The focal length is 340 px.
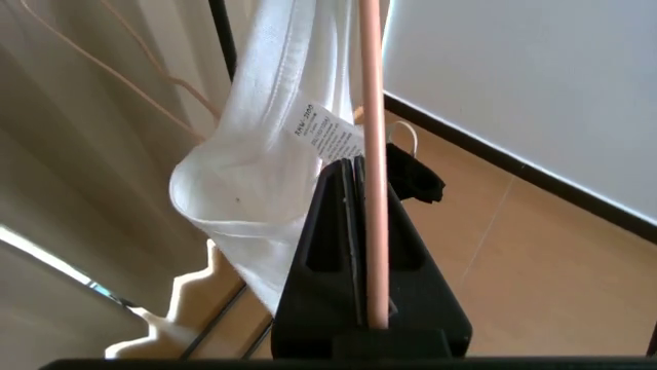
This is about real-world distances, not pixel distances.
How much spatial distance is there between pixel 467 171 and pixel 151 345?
59.94 inches

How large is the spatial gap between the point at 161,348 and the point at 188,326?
0.108 m

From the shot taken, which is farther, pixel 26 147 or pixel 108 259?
pixel 108 259

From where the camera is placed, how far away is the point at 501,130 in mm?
1545

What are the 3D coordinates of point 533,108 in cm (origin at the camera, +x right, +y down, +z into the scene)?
(86.8, -32.6, 138.8)

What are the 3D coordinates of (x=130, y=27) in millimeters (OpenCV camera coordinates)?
(-382, -311, 647)

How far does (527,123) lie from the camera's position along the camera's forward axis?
144.9 cm

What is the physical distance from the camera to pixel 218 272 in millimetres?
1329

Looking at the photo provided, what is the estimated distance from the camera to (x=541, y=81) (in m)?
1.301

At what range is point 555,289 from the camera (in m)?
1.254

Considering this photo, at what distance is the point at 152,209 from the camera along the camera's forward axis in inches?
38.00

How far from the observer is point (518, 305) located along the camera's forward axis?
4.009 ft

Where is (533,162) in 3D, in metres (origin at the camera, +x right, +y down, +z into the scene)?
(0.963, -0.108, 1.541)

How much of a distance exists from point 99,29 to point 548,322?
1.550 metres

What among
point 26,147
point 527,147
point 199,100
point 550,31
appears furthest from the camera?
point 527,147

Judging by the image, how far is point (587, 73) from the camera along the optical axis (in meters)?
1.187

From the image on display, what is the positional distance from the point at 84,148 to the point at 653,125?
68.20 inches

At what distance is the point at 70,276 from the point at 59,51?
58.1 cm

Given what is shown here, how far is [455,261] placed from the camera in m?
1.339

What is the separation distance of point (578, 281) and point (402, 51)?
4.016 feet

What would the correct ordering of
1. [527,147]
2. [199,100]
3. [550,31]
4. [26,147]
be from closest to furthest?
1. [26,147]
2. [199,100]
3. [550,31]
4. [527,147]
